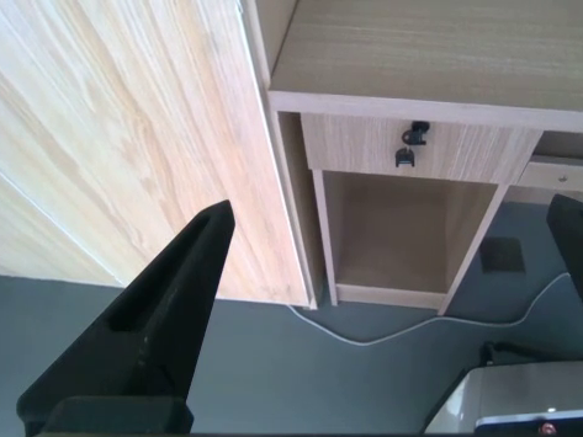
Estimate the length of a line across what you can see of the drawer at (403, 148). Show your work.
Real span: about 28.9 cm
Edge pixels: (305, 141), (529, 157)
Span in the image = sqrt((529 - 305)^2 + (157 - 141)^2) = 225 px
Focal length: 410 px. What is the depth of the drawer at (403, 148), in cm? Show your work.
Distance from the camera = focal length * real span / span in the image = 410 * 28.9 / 225 = 52.7 cm
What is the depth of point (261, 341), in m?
1.020
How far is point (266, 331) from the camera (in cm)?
103.2
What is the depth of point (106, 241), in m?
0.805
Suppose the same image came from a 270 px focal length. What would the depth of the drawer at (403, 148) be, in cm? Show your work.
Distance from the camera = focal length * real span / span in the image = 270 * 28.9 / 225 = 34.7 cm
